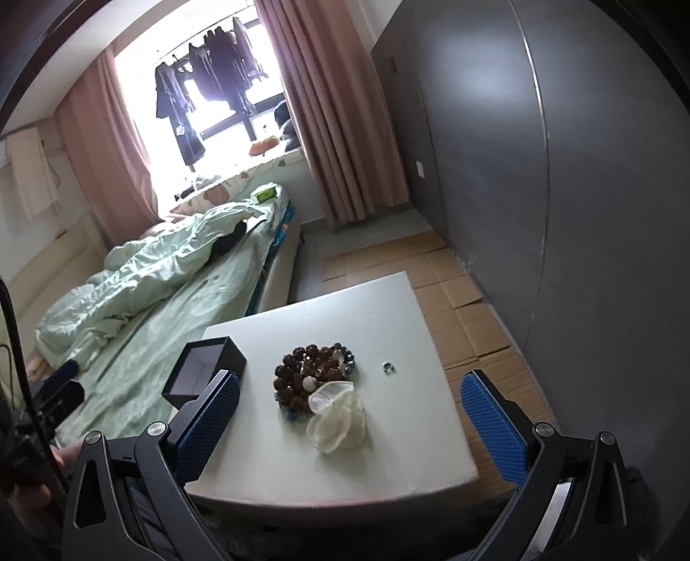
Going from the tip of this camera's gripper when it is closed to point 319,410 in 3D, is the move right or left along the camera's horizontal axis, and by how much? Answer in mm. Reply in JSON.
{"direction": "left", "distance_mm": 33}

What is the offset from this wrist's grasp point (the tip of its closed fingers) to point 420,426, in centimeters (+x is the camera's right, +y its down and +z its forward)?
(7.4, 9.9, 11.8)

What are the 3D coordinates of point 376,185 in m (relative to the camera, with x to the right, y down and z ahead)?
(0.191, -0.750, 1.686)

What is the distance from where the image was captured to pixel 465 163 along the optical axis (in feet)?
2.50

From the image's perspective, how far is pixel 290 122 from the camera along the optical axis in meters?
1.54

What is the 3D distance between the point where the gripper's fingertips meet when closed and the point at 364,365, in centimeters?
22.0

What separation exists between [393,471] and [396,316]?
0.23m

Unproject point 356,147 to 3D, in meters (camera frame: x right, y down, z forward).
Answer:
(0.053, -0.942, 1.497)

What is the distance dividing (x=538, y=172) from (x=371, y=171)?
4.458 ft

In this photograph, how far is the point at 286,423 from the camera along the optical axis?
0.30 meters

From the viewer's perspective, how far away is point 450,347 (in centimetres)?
83.5

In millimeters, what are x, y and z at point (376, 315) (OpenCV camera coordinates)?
(44, 29, 408)

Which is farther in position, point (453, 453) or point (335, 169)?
point (335, 169)

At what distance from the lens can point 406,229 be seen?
159.1 centimetres

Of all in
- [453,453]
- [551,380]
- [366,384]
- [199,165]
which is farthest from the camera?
[199,165]

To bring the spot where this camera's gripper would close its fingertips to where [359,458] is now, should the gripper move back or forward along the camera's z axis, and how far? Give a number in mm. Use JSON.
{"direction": "forward", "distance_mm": 110}

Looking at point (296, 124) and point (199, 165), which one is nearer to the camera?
point (296, 124)

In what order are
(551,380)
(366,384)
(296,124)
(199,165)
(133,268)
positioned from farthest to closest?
(199,165)
(296,124)
(133,268)
(551,380)
(366,384)

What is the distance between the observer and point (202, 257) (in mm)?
841

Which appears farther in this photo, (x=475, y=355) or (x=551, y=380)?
(x=475, y=355)

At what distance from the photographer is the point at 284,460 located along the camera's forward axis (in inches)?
10.19

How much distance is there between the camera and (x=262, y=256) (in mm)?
1016

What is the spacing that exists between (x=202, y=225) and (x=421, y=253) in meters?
1.04

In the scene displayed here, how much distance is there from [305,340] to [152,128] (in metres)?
2.56

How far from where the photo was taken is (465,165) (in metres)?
0.76

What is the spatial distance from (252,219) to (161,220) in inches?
45.57

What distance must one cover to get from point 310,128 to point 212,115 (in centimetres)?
153.5
